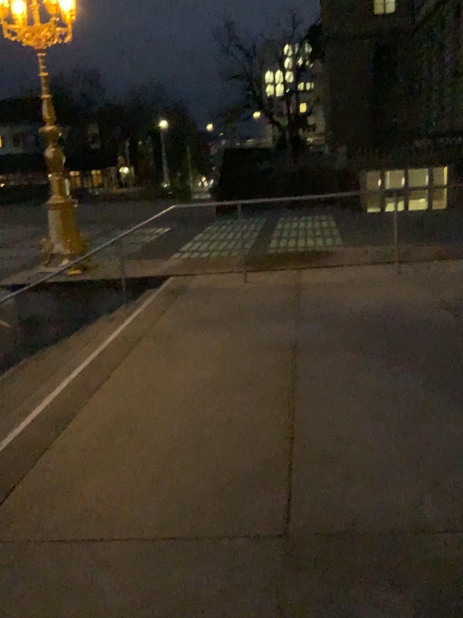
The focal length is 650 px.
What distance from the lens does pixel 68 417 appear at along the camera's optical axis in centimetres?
419

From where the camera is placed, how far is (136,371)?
4.94m

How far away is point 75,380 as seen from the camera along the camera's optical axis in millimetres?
5020

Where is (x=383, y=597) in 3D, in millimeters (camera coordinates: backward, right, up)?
(-2275, 529, -1004)

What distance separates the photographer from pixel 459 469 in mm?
3091

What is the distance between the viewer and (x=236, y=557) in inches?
102

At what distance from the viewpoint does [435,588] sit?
2.29 meters

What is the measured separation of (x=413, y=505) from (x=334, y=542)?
1.44 feet

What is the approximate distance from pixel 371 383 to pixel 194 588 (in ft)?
7.27

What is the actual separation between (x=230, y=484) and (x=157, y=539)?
52 cm

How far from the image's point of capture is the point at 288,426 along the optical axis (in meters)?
3.77

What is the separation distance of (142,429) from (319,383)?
124 cm

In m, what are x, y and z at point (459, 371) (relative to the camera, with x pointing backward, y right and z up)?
(-4.36, 1.54, -0.42)

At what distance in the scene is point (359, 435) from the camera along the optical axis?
3.56 metres

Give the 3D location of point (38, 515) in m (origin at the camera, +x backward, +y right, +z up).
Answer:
(-3.05, -0.89, -0.95)

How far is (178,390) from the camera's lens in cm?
447
